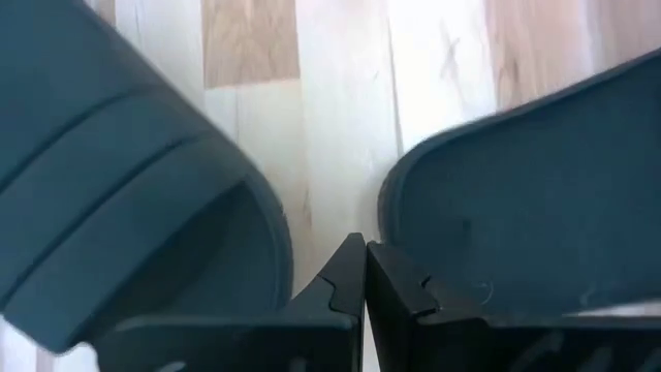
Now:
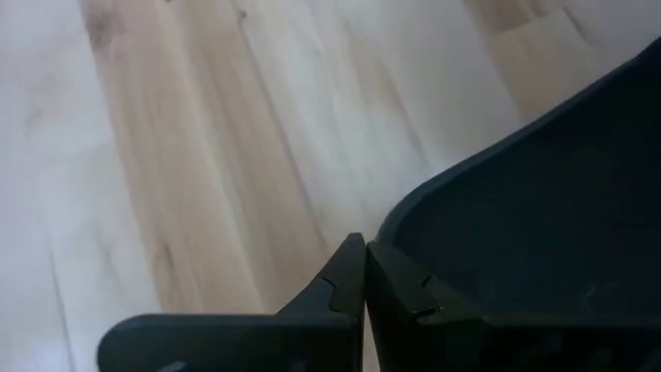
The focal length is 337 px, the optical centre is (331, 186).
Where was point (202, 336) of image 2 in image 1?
on the gripper
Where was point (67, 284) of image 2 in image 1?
[404, 72]
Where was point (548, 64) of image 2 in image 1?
out of view
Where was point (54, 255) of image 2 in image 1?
[392, 42]
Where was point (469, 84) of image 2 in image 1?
out of view
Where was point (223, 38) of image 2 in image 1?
out of view
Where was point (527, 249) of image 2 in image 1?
out of view
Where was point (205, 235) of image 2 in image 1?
[556, 61]
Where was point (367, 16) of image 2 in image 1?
out of view
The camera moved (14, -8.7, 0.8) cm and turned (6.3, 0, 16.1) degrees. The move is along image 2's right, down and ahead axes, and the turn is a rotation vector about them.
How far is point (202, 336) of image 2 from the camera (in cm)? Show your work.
Match in image 1: it moves with the camera, so can't triangulate
Depth ~ 3.6 cm
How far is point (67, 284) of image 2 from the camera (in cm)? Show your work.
Match in image 1: (404, 72)
Lens distortion: small
Without the rotation = (404, 72) rotated by (-6.3, 0, -16.1) degrees = (373, 96)
Parallax in x = 373 - 67 = 306 px
Pixels from centre = 373 - 331 = 42 px
Depth = (focal length * move right - pixels from centre * move ahead) / parallax = (337 * 14 - 42 * 0.8) / 306 = (4718 - 33.6) / 306 = 4684.4 / 306 = 15.3 cm
